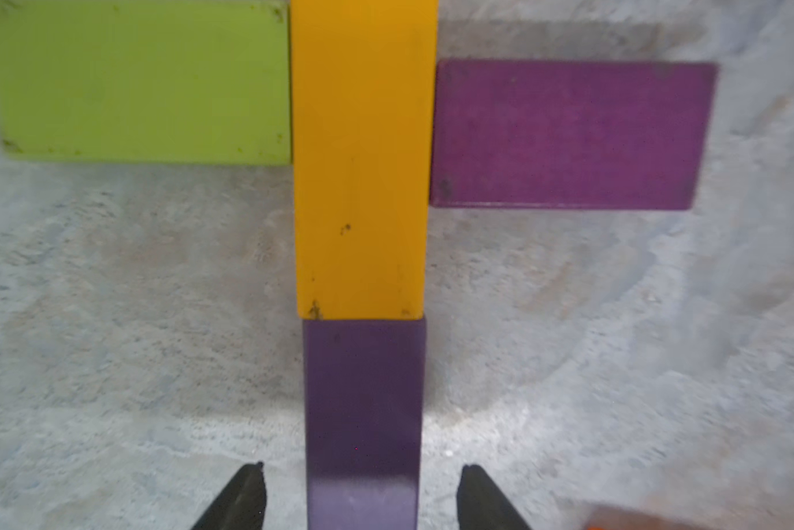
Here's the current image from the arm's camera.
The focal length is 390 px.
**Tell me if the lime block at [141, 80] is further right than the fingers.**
nope

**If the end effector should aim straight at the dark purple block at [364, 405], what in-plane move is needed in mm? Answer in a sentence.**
In the wrist camera view, aligning the jaws with the dark purple block at [364, 405] takes a move of 0 mm to the right and 17 mm up.

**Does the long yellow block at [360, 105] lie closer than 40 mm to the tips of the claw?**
nope

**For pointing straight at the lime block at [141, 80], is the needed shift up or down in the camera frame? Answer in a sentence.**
In the wrist camera image, pointing straight at the lime block at [141, 80] requires the gripper to move up.

